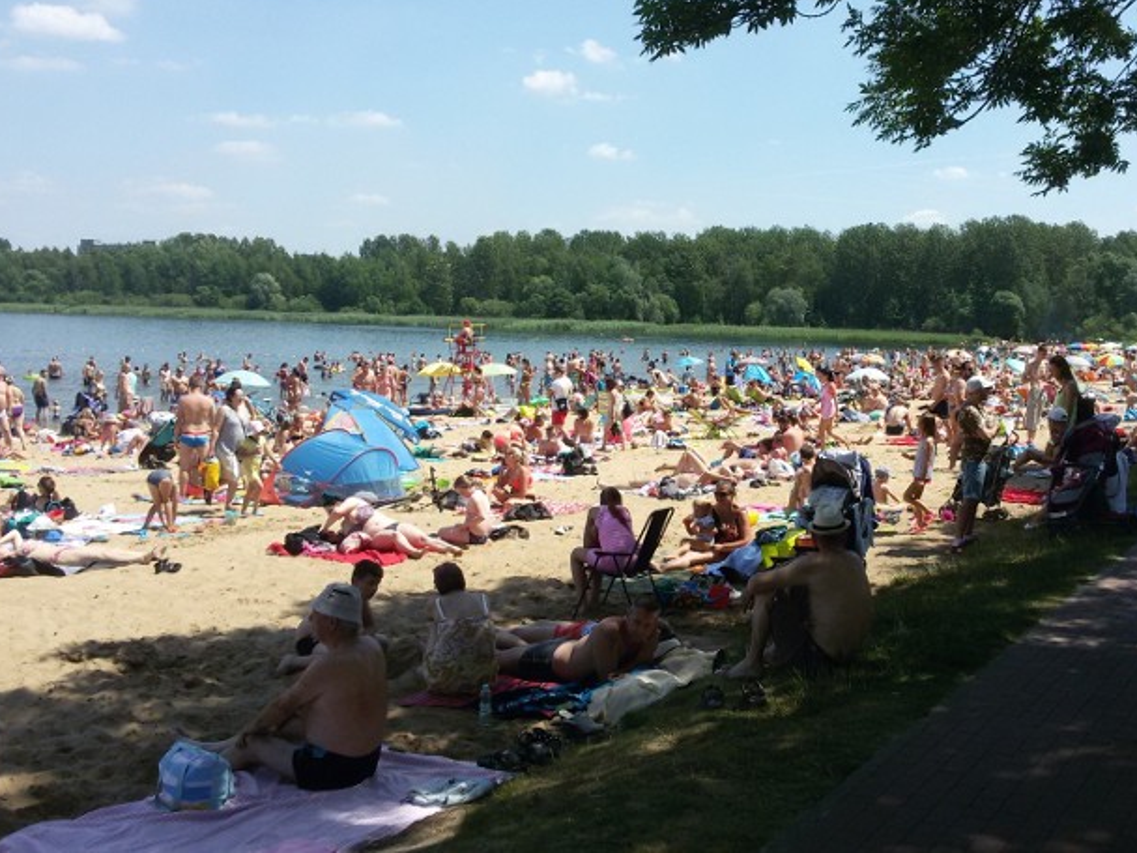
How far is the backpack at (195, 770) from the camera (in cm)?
498.0
